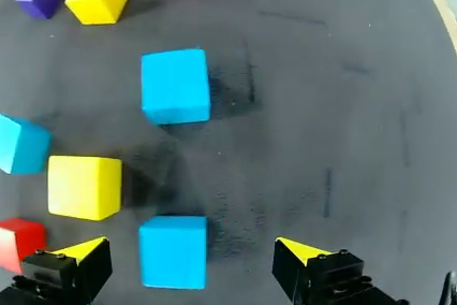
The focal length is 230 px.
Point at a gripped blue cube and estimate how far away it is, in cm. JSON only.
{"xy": [175, 84], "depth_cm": 9.7}
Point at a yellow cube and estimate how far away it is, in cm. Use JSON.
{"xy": [97, 0], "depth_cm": 10.3}
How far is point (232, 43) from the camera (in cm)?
12.8
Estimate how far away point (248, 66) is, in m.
0.127
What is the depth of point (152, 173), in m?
0.126
